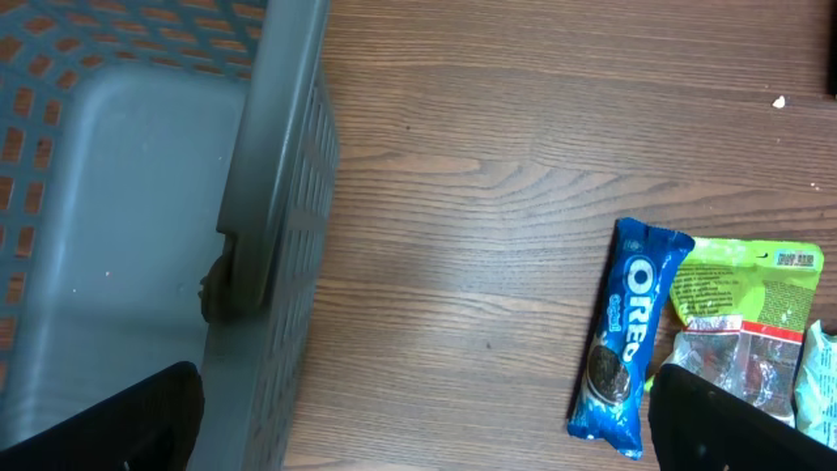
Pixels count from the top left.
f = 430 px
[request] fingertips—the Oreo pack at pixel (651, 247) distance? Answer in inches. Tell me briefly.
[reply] roughly 13.3 in
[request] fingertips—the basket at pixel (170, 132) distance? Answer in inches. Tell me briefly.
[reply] roughly 15.2 in
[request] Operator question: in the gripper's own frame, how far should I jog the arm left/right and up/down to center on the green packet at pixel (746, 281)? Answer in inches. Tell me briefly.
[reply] Shift 11.1 in right and 4.9 in down.
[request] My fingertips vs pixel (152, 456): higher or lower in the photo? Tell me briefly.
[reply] In the photo, the fingertips appear higher than pixel (152, 456).
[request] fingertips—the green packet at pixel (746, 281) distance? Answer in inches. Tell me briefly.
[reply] roughly 15.4 in
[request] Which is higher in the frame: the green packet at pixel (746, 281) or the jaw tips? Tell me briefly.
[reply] In the frame, the green packet at pixel (746, 281) appears higher than the jaw tips.
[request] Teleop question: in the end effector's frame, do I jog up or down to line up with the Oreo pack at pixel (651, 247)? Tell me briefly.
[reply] It's down in the gripper's frame.
